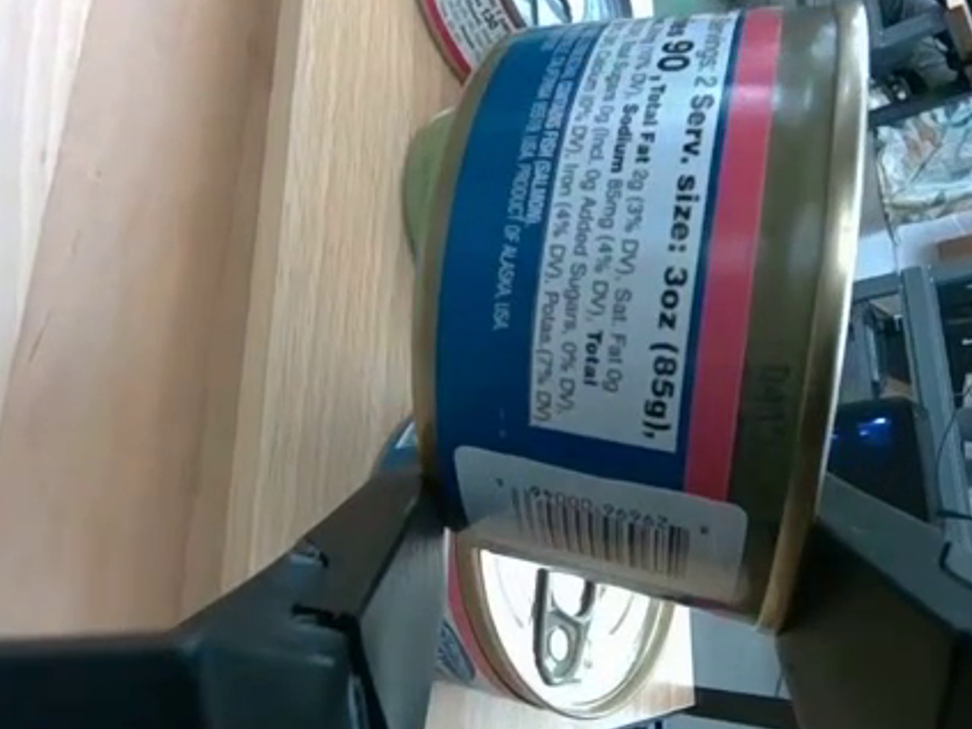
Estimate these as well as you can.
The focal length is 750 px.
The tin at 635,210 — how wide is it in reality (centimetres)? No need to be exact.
Approx. 5 cm.
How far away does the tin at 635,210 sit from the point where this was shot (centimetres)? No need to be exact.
Approx. 8 cm.
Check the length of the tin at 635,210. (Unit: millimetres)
Approx. 66 mm.
